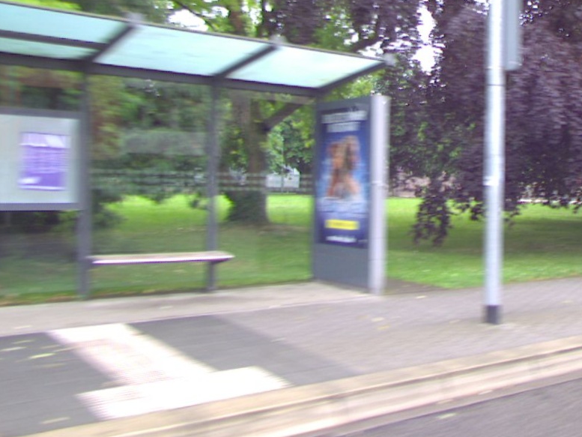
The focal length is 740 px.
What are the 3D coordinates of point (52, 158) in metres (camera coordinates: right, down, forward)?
(-2.49, -0.63, 8.56)

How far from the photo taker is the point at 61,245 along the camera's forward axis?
14.0 metres

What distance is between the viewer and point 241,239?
17.4 meters

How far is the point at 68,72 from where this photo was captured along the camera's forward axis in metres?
9.19

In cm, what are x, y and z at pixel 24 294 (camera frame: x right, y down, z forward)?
(-281, 79, 875)

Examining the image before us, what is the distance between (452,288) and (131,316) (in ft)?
13.2

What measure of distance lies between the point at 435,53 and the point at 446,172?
2.37 metres

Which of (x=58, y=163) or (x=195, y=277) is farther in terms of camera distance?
(x=195, y=277)

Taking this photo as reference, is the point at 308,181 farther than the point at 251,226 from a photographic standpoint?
No

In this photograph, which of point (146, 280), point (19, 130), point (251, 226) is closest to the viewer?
point (19, 130)

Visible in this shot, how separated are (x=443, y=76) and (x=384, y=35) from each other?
1.62 metres

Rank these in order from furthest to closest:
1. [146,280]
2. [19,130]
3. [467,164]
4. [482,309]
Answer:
[467,164]
[146,280]
[19,130]
[482,309]

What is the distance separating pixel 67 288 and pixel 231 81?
3.02 m

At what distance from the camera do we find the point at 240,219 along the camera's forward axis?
20045 millimetres

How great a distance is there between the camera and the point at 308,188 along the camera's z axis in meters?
10.2

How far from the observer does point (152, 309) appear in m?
8.01

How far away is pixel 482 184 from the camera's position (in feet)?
42.8

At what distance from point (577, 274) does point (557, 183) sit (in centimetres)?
435

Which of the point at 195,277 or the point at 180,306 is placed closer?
the point at 180,306

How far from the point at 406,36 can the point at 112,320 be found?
903cm

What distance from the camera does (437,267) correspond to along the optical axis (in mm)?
11500

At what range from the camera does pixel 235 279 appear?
10083 millimetres

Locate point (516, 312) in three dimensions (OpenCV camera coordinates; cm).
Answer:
(244, 98, 782)
